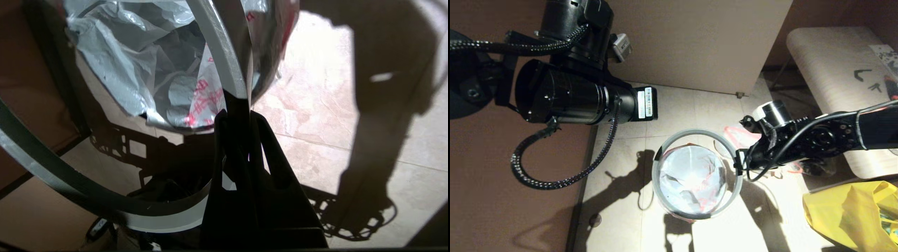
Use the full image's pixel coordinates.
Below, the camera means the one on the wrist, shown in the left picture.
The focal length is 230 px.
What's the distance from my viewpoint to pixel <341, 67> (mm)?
451 mm
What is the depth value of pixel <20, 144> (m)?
0.185 m
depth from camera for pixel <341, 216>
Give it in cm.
65.8 cm
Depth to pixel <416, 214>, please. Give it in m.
0.573 m
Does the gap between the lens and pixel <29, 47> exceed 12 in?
yes
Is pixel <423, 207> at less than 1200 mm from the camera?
yes
